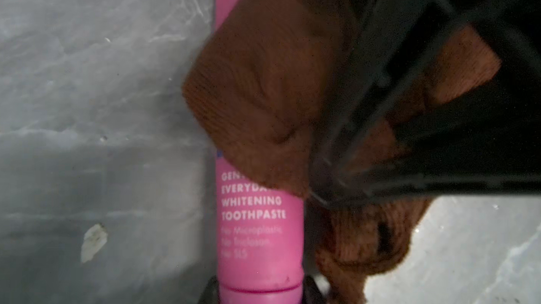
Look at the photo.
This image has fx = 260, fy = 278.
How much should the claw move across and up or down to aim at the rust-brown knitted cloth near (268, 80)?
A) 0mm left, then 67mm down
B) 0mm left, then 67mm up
B) 0mm left, then 67mm up

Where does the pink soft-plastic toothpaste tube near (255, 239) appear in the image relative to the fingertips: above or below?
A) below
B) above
B) above

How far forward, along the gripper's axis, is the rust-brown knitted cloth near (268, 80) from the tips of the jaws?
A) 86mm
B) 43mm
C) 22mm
C) 22mm

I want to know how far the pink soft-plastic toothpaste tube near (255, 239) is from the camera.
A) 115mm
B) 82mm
B) 82mm

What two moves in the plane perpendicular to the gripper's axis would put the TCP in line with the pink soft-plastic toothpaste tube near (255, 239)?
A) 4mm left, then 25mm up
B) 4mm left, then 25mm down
A) 4mm left, then 25mm up

